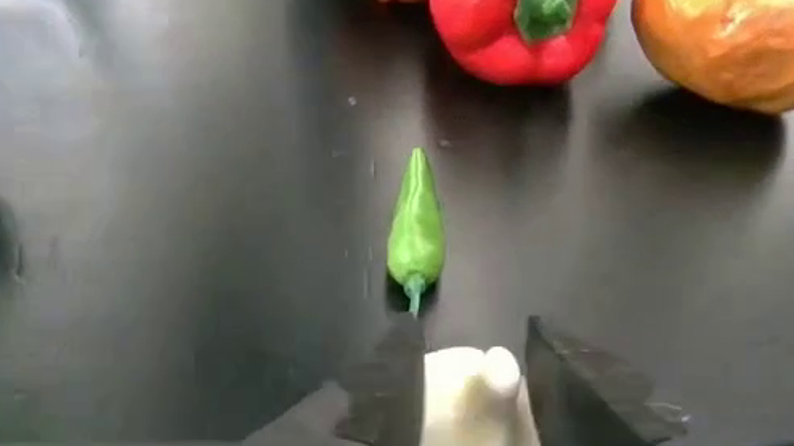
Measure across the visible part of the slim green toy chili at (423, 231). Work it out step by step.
Actual size: about 1.6 cm
Edges: (390, 231), (443, 231)
Size in pixels = 443 - 390 = 53 px
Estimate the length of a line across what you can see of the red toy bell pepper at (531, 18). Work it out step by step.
Actual size: about 7.1 cm
Edges: (432, 18), (607, 18)
Size in pixels = 607 - 432 = 175 px
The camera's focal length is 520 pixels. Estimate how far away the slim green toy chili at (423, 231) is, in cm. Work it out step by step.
Distance = focal length * actual size / size in pixels = 520 * 1.6 / 53 = 15.7 cm
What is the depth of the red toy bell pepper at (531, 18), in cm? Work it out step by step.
Distance = focal length * actual size / size in pixels = 520 * 7.1 / 175 = 21.1 cm
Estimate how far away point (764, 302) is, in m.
0.159
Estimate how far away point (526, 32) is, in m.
0.199
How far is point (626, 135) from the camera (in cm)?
21.2
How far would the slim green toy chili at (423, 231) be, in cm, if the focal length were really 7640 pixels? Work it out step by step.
Distance = focal length * actual size / size in pixels = 7640 * 1.6 / 53 = 230.6 cm
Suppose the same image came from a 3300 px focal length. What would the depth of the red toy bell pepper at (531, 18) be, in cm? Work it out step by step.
Distance = focal length * actual size / size in pixels = 3300 * 7.1 / 175 = 133.9 cm
